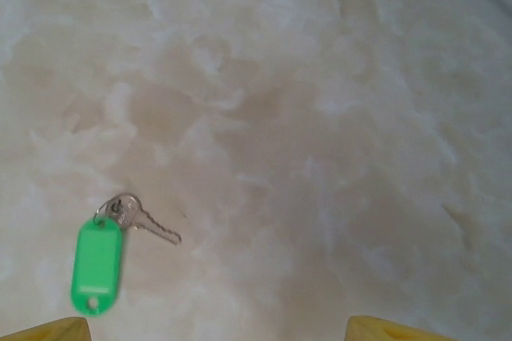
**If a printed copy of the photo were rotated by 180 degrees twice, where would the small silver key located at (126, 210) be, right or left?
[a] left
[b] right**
a

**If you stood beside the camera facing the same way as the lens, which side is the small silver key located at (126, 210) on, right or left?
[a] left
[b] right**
a

